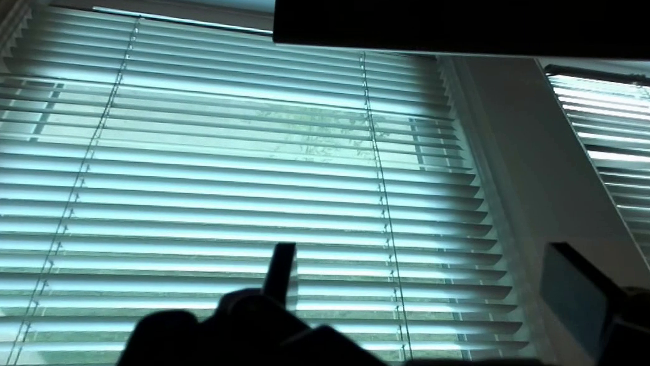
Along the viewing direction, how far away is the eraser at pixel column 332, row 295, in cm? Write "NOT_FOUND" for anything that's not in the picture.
NOT_FOUND
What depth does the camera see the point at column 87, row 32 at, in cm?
62.4
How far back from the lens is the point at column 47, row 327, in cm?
38.0
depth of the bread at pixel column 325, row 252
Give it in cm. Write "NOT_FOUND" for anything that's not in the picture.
NOT_FOUND
